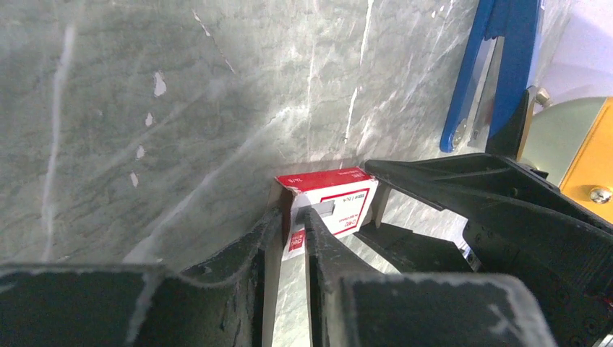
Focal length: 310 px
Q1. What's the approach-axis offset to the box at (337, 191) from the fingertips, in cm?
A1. 1.4 cm

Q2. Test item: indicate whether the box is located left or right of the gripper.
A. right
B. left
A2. A

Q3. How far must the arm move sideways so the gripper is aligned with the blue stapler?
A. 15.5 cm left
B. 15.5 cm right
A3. B

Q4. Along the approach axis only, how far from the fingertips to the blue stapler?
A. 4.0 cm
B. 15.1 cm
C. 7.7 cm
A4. B

